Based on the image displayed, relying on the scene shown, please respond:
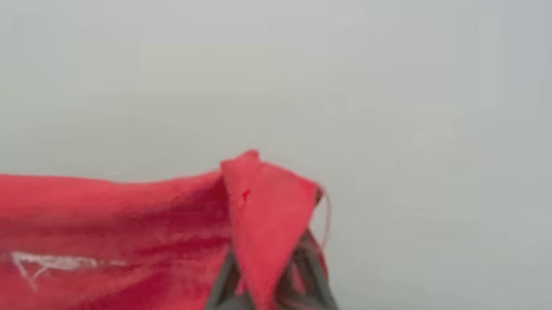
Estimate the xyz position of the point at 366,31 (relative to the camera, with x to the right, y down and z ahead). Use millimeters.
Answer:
(95, -130, 527)

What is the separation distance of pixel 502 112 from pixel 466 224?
0.150 meters

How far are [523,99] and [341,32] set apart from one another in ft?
0.671

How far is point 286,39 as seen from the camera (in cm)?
55.2

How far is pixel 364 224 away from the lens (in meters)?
0.637

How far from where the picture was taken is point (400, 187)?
600 millimetres

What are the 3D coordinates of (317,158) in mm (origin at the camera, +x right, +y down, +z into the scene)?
(52, 6, 609)

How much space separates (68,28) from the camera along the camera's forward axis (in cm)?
61.1

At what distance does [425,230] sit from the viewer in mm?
619

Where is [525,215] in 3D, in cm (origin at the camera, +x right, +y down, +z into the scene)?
(29.8, 7.2, 57.5)

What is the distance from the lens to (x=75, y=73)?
2.098 feet

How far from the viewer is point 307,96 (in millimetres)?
576

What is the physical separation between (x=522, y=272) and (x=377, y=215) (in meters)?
0.200

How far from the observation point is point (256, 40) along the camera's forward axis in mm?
561

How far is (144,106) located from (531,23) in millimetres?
452

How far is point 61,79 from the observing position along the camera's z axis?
64.8 cm

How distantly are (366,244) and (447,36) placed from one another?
0.285 metres
